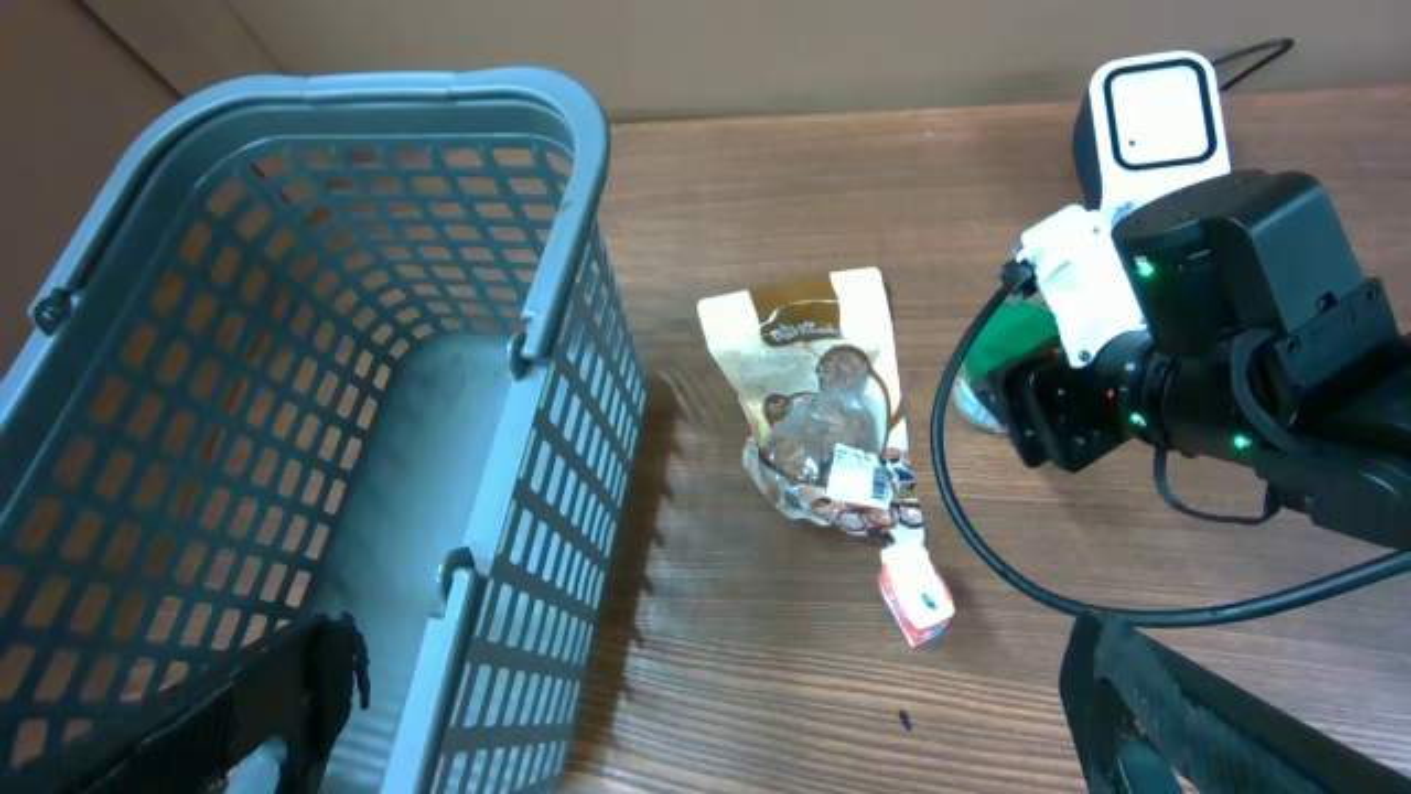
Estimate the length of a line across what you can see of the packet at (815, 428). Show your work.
Actual size ~ 19.5 cm
Opposite edges: (788, 283), (834, 524)
Apparent size = sqrt((834 - 788)**2 + (524 - 283)**2) = 245 px
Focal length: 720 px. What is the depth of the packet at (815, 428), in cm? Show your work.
Distance = focal length * actual size / apparent size = 720 * 19.5 / 245 = 57.3 cm
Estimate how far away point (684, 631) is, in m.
0.516
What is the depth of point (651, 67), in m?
0.691
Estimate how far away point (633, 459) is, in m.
0.534
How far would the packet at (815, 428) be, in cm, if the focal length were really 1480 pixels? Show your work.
Distance = focal length * actual size / apparent size = 1480 * 19.5 / 245 = 117.8 cm
